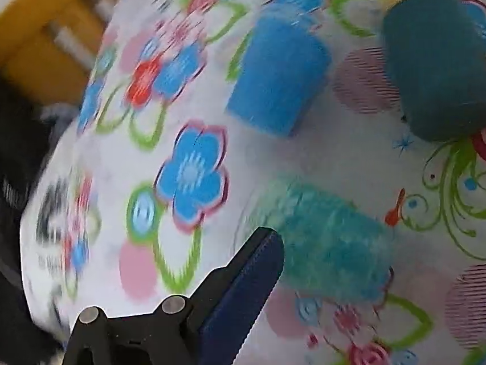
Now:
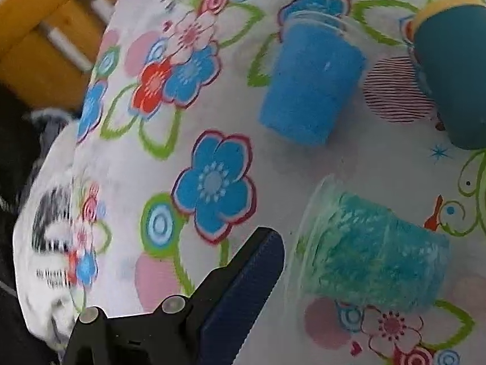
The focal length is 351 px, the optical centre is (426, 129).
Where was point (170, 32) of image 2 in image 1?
[162, 30]
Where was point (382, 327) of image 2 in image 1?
[338, 321]
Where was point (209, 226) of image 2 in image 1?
[185, 214]
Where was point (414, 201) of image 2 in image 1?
[376, 193]
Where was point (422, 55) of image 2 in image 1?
[388, 44]
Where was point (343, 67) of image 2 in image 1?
[309, 59]
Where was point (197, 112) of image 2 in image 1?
[181, 106]
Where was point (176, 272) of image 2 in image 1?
[155, 259]
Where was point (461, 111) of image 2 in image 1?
[419, 100]
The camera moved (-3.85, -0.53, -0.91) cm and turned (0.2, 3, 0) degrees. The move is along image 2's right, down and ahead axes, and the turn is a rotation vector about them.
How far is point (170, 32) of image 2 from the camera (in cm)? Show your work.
In image 1: (162, 30)
Lens distortion: too large to triangulate
Estimated depth ≈ 31.3 cm
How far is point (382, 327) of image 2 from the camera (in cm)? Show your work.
In image 1: (338, 321)
Lens distortion: too large to triangulate
Estimated depth ≈ 20.6 cm
